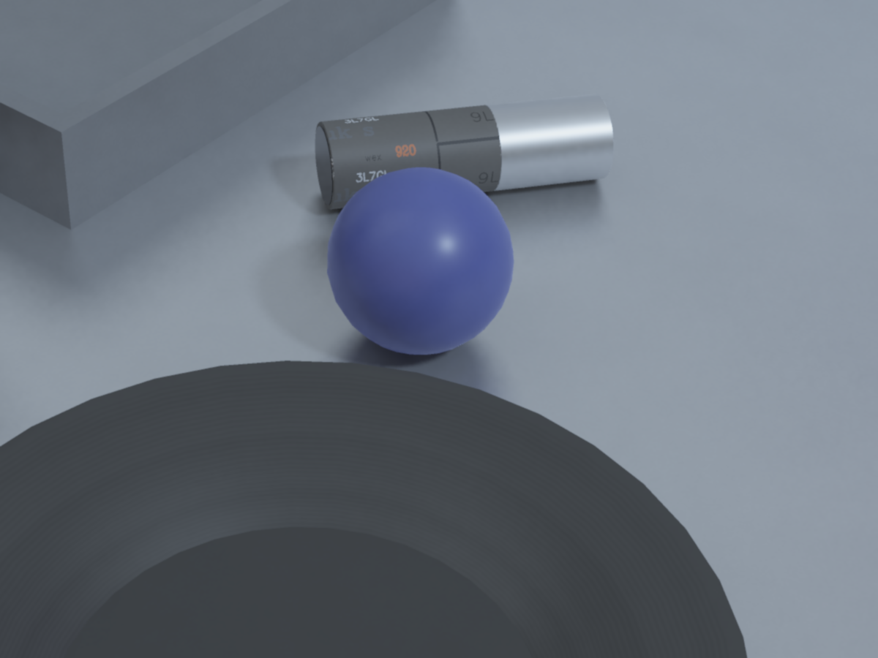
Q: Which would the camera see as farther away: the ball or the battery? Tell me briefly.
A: That's the battery.
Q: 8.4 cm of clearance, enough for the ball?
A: Yes
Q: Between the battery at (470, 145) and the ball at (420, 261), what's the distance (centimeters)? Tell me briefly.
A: Looks like 6.8 cm.
